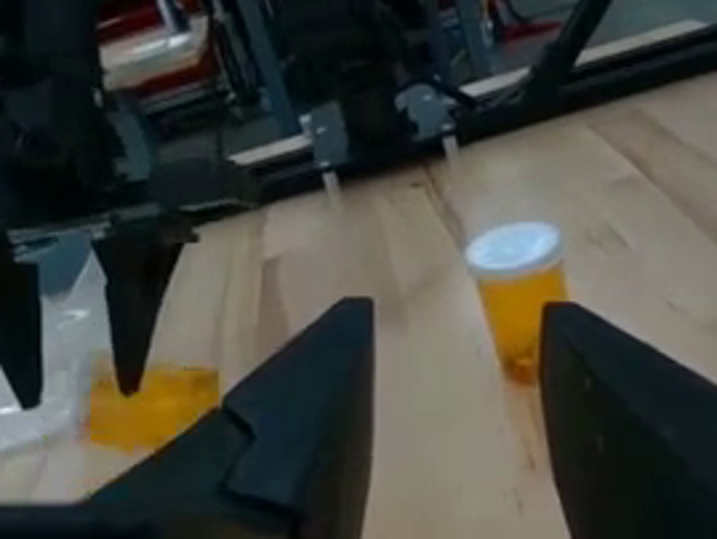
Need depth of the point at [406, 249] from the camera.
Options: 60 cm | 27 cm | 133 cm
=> 60 cm
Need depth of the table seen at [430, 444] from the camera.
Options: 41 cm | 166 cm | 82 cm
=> 41 cm
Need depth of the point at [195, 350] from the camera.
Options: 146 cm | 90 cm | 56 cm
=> 56 cm
